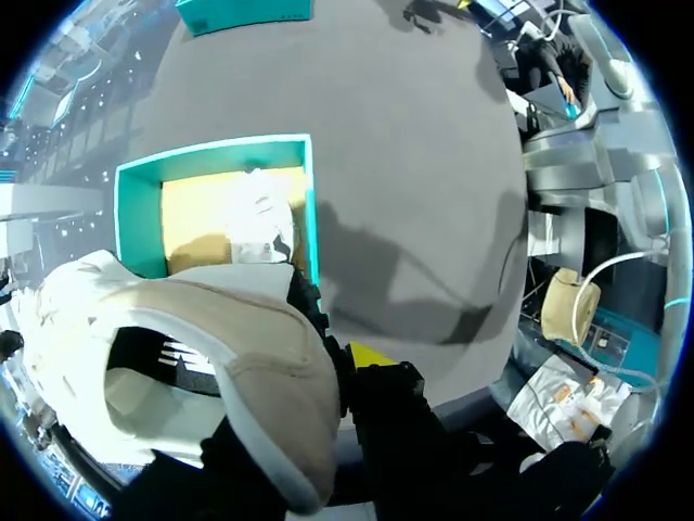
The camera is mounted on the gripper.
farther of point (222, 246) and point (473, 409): point (473, 409)
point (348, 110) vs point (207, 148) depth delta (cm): 15.0
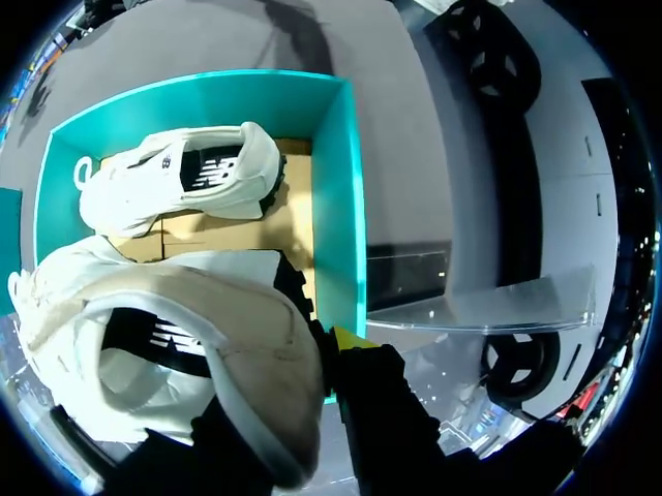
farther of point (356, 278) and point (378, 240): point (378, 240)
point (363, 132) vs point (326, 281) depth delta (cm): 7.0
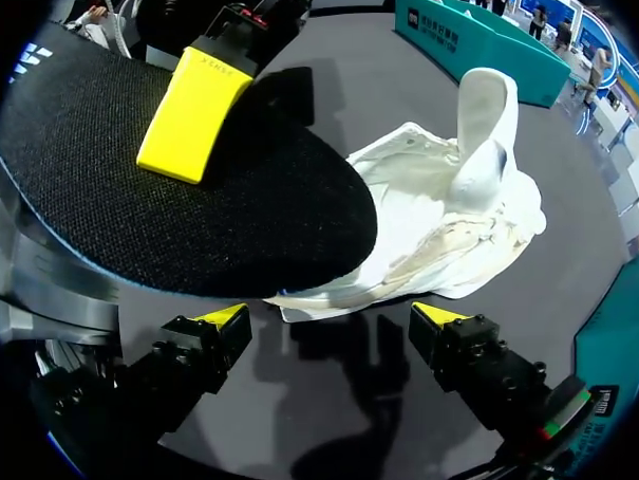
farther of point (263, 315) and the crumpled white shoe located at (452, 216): point (263, 315)
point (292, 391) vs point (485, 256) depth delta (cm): 3.8
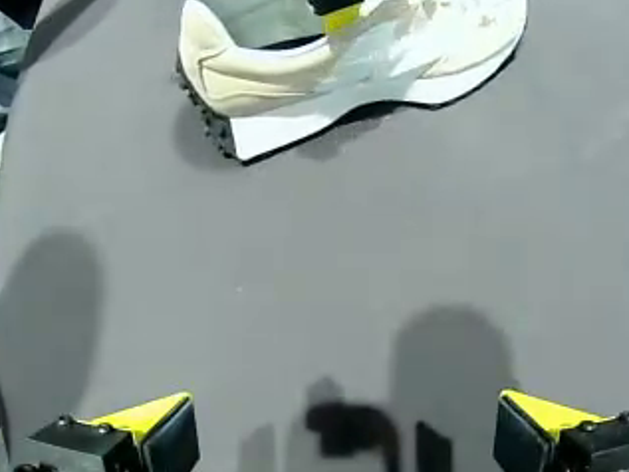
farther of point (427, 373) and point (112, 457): point (427, 373)
